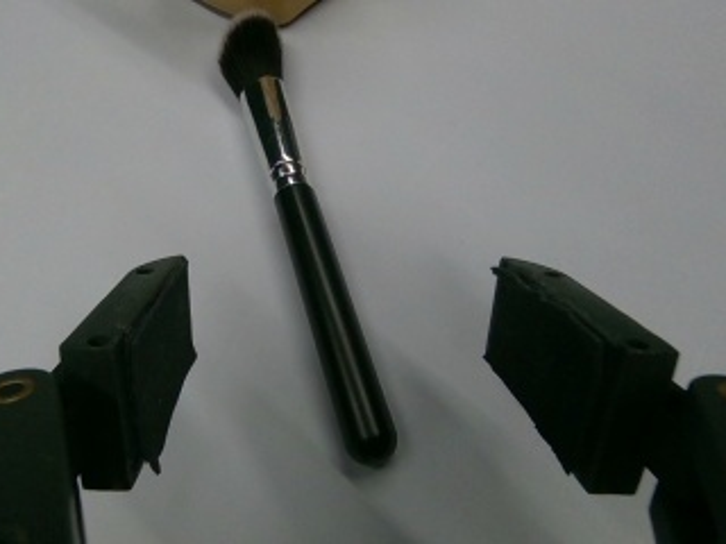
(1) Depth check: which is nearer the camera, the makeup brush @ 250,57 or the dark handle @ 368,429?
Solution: the dark handle
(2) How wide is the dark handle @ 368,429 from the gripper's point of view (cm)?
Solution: 1.1cm
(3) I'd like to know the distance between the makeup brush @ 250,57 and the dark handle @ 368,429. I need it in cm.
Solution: 12.1cm
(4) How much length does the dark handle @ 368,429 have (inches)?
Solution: 2.9in
